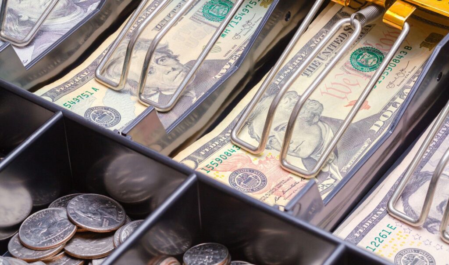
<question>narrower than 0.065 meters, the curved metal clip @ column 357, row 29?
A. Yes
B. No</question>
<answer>A</answer>
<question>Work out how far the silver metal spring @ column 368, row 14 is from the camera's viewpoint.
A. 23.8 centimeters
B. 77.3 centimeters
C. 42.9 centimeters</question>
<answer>C</answer>
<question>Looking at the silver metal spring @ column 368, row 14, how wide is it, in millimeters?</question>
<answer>7 millimeters</answer>
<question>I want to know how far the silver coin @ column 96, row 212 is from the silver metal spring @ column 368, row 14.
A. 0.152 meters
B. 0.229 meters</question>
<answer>A</answer>
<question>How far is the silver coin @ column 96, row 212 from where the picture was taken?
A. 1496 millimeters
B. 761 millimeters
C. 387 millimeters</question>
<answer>C</answer>
